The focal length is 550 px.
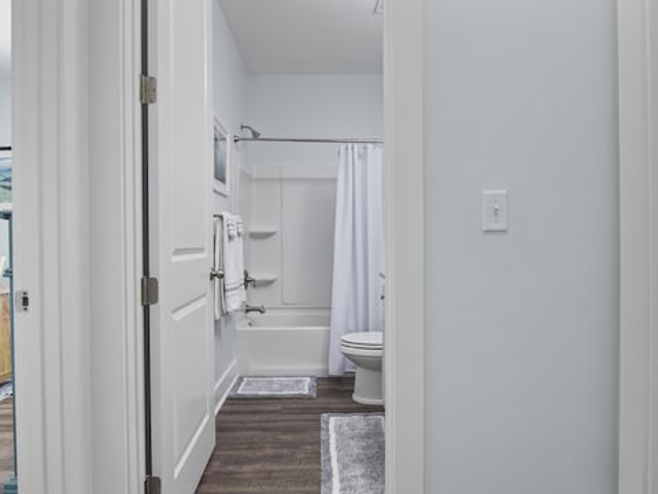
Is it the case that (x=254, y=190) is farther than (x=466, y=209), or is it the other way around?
(x=254, y=190)

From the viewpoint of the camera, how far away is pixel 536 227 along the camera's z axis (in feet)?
4.66

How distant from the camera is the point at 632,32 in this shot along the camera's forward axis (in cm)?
136

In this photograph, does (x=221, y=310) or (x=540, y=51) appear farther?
(x=221, y=310)

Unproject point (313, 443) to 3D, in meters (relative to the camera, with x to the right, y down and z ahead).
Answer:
(-0.08, 0.96, 2.68)

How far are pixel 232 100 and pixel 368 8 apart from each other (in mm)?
1145

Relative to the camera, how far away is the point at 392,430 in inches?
55.9

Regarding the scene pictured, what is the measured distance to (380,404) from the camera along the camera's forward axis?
3.33 m

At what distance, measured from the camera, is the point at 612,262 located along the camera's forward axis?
142 cm

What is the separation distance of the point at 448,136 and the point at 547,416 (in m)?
0.75

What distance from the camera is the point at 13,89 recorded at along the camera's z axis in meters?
1.38

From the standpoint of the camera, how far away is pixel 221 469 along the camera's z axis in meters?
2.34

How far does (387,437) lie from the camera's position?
147 centimetres

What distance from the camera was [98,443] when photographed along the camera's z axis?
1504mm

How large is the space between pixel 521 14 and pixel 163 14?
108cm

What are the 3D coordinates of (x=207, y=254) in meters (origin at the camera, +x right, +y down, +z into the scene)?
(-0.53, 0.03, 2.36)

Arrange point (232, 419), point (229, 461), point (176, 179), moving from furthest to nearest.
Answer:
point (232, 419), point (229, 461), point (176, 179)

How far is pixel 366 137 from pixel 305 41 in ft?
3.54

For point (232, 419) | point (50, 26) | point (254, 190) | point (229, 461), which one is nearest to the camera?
point (50, 26)

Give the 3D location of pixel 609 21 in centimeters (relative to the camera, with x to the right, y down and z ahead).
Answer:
(69, -56, 141)

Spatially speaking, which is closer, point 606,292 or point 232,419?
point 606,292

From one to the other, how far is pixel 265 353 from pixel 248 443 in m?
1.38

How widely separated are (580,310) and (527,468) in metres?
0.42
